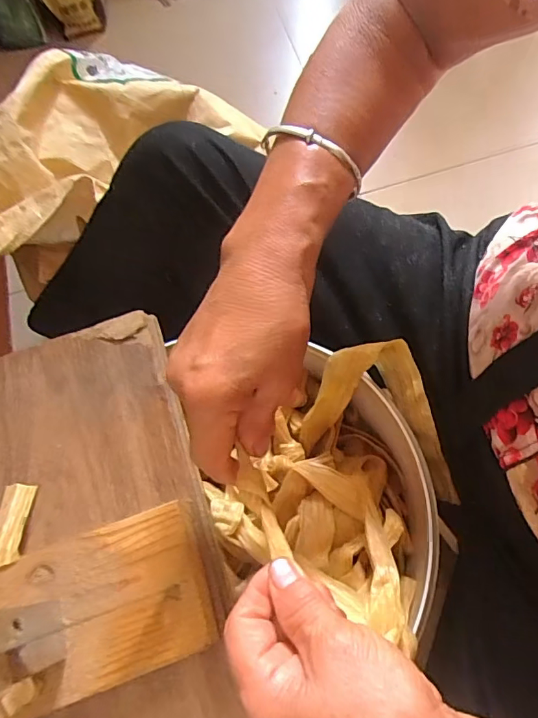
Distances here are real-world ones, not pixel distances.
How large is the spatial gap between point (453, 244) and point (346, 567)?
0.290 meters

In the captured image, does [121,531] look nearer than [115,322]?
Yes

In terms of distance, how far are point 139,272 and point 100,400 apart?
15.1 centimetres

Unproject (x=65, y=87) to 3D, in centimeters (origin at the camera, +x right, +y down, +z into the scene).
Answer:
(-22.8, -31.2, 55.7)

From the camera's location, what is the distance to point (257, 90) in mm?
1327

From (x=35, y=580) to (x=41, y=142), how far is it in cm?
44.0

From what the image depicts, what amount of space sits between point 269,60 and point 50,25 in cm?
52.4

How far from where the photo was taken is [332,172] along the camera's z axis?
262 mm

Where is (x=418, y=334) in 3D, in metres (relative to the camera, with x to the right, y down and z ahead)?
(0.135, -0.023, 0.412)

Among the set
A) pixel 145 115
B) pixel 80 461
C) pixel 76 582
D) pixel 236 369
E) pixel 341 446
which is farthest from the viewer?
pixel 145 115

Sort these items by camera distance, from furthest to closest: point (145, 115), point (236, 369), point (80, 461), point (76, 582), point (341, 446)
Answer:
point (145, 115), point (341, 446), point (80, 461), point (76, 582), point (236, 369)

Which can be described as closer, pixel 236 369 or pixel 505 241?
pixel 236 369

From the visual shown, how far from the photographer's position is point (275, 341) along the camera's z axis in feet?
0.823

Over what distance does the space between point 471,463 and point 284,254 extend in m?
0.261

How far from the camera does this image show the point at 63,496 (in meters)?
0.376

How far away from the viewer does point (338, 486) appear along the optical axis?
39.4 centimetres

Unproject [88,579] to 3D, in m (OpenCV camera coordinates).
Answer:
(-0.110, 0.137, 0.336)

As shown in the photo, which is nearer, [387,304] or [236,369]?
[236,369]

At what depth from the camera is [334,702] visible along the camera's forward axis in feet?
0.698

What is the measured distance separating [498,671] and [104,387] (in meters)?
0.362

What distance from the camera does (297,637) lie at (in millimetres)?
240

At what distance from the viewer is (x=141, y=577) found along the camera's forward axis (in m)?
0.330

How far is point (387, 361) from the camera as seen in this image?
416 mm
